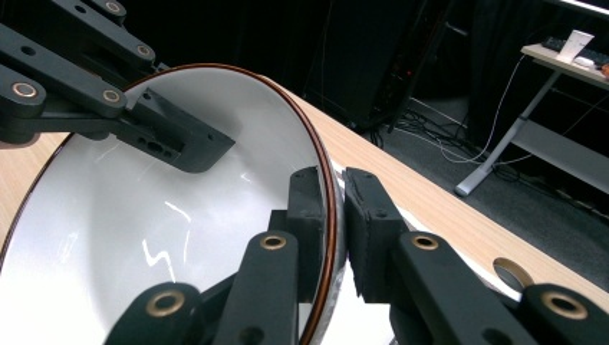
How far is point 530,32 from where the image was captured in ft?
5.127

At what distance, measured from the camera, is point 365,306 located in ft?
0.946

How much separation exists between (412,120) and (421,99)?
161mm

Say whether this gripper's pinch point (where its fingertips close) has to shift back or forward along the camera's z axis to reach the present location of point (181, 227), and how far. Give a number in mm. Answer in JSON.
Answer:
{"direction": "forward", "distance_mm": 30}

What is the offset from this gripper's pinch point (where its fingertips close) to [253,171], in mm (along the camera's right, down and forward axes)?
(-31, -7, 23)

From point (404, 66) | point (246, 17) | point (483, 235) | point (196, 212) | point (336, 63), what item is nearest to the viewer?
point (196, 212)

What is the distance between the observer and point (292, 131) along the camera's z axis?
0.097 meters

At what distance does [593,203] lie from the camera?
71.73 inches

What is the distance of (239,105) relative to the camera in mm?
105

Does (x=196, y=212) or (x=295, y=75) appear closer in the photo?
(x=196, y=212)

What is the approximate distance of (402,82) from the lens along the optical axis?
1.834 meters

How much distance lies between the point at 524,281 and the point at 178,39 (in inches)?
56.84

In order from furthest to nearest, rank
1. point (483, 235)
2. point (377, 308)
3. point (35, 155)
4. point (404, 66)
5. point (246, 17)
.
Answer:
point (404, 66)
point (246, 17)
point (483, 235)
point (35, 155)
point (377, 308)

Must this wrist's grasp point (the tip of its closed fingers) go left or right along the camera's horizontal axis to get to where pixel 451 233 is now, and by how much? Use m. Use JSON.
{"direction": "right", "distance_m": 0.183}

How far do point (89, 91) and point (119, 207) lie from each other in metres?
0.051

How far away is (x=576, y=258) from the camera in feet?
4.948

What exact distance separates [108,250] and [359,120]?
1.729 meters

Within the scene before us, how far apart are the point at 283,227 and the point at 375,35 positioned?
1640 millimetres

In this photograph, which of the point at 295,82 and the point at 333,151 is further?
the point at 295,82

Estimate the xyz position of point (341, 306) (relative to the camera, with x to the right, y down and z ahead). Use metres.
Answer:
(0.034, 0.122, 0.282)

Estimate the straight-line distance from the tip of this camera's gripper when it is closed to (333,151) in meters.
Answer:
0.378

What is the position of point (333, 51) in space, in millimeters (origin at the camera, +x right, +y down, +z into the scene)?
(158, -638, 1644)

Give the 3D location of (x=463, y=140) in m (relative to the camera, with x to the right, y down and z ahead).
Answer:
(1.070, -0.214, 2.090)

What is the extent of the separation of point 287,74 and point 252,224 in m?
1.626

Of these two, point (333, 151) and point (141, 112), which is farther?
point (333, 151)

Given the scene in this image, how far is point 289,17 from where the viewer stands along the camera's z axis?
1.514 m

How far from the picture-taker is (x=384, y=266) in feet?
0.242
